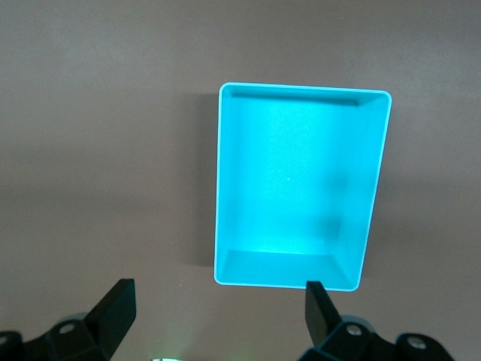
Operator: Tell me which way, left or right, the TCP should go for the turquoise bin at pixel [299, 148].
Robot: Right
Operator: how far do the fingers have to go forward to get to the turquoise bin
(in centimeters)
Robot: 37.0 cm
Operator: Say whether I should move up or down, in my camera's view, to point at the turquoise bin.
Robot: Up
